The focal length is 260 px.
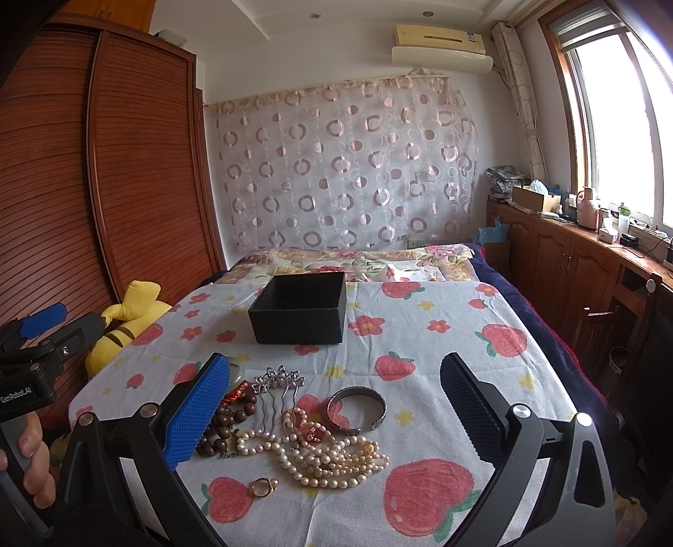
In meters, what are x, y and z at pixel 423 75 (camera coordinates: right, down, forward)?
(0.742, -1.746, 1.562)

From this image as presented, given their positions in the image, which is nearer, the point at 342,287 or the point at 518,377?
the point at 518,377

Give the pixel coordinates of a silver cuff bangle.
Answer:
[356, 410]

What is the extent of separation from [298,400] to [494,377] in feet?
0.761

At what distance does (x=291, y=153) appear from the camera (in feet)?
6.529

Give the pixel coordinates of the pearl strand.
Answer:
(324, 457)

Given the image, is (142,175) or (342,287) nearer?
(342,287)

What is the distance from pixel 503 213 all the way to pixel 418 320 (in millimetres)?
1875

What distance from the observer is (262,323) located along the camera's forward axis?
0.350 m

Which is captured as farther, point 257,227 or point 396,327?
point 257,227

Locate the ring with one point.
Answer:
[263, 488]

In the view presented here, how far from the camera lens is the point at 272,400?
0.267 metres

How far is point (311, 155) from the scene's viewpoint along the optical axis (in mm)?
1986

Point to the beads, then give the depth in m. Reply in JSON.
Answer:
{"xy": [225, 425], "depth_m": 0.215}

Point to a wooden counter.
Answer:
(581, 261)

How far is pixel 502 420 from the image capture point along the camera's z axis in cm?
5.8

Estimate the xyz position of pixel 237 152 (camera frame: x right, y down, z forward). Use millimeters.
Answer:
(-890, -1186, 2010)

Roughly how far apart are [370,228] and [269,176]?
3.271 feet

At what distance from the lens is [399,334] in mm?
359

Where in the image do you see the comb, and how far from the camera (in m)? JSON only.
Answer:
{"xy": [280, 385], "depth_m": 0.288}

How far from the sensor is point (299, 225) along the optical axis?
2250 millimetres

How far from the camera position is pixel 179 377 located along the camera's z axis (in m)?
0.300

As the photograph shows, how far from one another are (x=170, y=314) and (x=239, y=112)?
7.165ft
